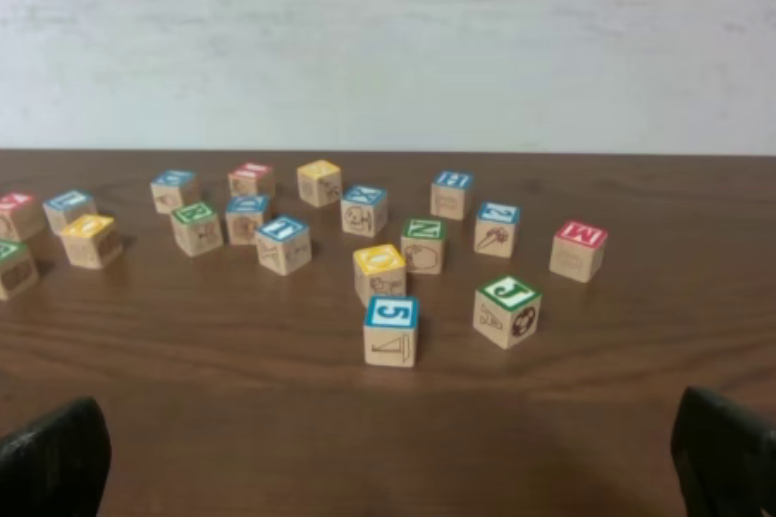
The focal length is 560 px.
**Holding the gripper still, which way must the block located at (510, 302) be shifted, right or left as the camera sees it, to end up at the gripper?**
left

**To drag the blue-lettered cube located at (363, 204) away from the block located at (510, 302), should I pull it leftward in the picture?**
yes

